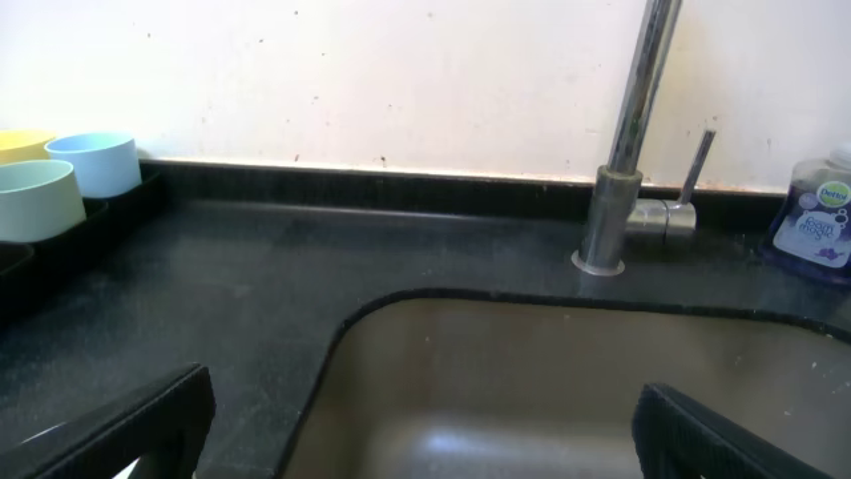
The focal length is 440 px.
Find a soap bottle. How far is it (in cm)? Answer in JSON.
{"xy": [818, 212], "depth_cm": 38.6}
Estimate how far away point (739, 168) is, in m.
0.461
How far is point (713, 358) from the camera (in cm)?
32.7
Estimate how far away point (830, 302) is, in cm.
36.2
